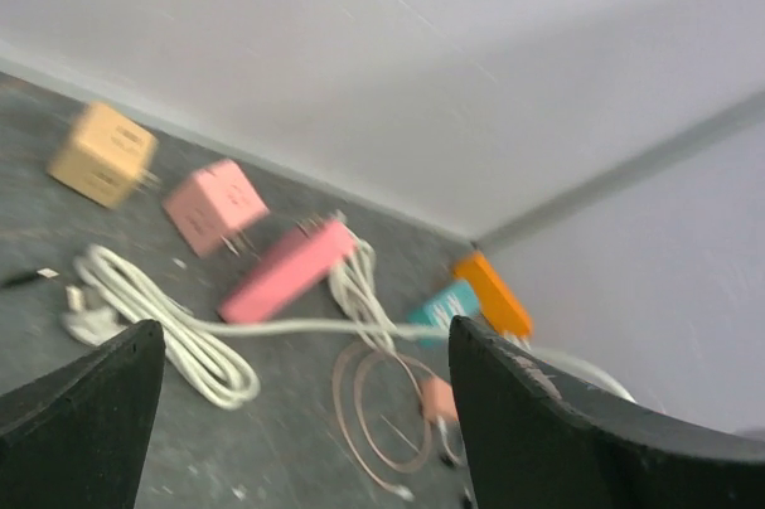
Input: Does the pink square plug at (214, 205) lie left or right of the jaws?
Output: left
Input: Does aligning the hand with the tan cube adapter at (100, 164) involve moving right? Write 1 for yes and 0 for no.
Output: 0
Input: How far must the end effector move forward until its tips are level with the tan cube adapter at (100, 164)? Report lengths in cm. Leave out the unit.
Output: 24.7
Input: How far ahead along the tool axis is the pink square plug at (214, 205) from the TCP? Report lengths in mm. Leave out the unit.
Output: 259
